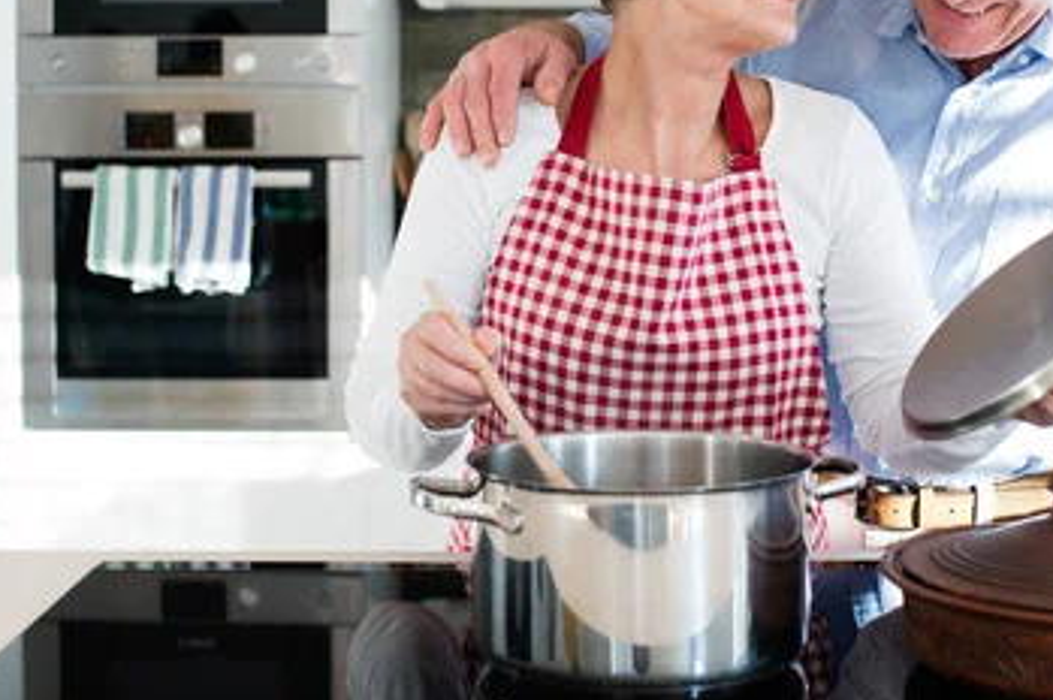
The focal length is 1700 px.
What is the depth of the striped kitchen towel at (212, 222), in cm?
316.0
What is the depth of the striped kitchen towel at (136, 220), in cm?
316.0
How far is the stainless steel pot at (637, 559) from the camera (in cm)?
96.1
